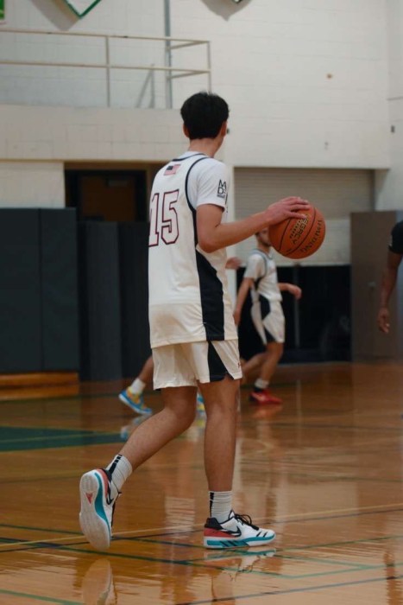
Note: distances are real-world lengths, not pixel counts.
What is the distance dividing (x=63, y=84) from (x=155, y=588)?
14543mm

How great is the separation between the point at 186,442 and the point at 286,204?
16.2 feet

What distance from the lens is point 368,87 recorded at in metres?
21.7

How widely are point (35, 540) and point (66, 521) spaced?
0.62 metres

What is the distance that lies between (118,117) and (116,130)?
0.19 metres

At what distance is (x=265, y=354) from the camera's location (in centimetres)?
1478

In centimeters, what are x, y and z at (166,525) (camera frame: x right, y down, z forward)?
(-18, 119, 676)

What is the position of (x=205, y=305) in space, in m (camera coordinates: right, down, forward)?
(0.02, 0.01, 6.20)

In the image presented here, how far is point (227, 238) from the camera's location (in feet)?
19.8

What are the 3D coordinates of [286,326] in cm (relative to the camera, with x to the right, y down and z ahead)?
(145, 40, 2152)

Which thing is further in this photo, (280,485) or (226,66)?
(226,66)

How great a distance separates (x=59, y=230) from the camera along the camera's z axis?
1822 centimetres

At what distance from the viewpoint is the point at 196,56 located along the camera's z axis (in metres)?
20.0

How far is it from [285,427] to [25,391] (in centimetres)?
648

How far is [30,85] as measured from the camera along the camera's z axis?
18672 millimetres

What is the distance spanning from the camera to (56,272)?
1823 centimetres

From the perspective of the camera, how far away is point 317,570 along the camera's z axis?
5.48 meters

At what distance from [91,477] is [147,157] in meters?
13.2

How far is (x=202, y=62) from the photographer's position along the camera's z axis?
20031 millimetres

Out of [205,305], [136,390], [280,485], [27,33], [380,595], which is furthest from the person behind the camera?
[27,33]

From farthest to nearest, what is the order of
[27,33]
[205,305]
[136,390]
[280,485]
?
[27,33] → [136,390] → [280,485] → [205,305]

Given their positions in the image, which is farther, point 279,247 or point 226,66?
point 226,66

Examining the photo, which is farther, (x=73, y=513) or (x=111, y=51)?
(x=111, y=51)
